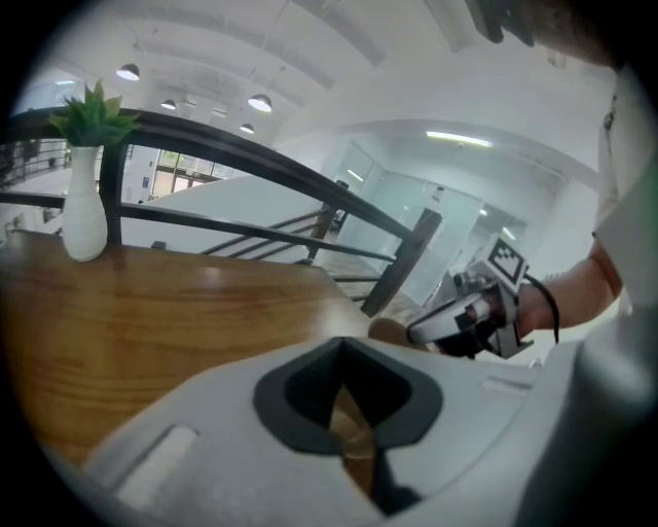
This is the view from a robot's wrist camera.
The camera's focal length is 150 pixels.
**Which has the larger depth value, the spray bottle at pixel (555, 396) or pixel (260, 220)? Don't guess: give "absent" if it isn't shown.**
absent

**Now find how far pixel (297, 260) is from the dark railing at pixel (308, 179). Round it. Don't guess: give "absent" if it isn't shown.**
approx. 7 feet

